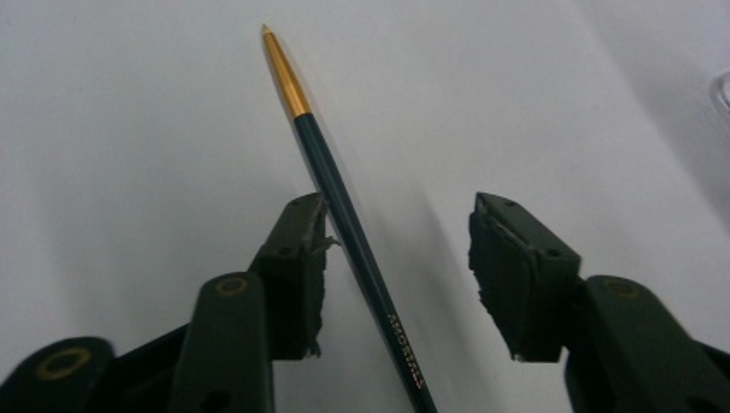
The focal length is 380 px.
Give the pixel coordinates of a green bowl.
I don't see a green bowl.
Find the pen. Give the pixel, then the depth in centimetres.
(345, 214), 12.6 cm
